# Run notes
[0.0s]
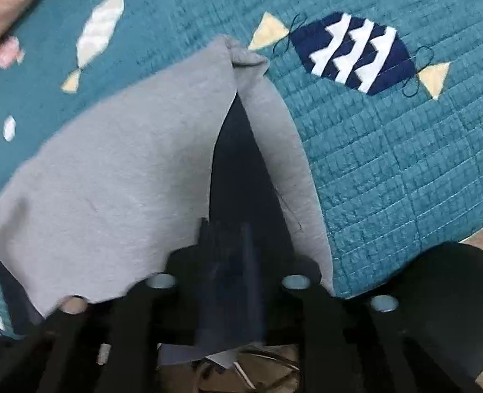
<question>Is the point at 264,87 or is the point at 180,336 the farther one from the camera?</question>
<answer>the point at 264,87</answer>
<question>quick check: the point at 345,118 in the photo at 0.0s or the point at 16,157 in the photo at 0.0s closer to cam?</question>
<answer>the point at 345,118 in the photo at 0.0s</answer>
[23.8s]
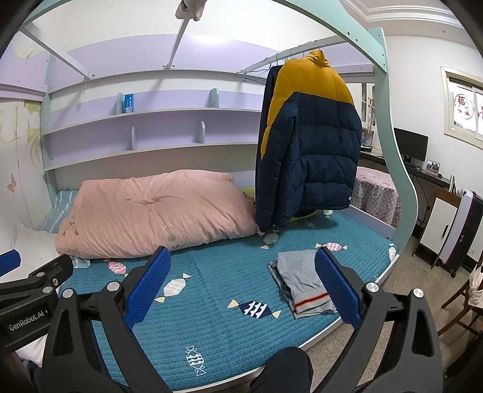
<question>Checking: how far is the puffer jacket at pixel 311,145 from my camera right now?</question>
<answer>54.8cm</answer>
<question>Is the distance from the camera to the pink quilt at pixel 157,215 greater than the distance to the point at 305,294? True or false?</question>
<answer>true</answer>
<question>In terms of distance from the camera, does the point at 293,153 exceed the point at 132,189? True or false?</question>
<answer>false</answer>
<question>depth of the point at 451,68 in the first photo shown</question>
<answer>17.4cm</answer>
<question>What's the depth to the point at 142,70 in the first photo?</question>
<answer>26.3cm</answer>
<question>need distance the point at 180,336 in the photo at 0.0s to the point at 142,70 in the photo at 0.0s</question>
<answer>26.9cm</answer>
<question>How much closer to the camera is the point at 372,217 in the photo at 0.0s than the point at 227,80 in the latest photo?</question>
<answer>69.4cm</answer>
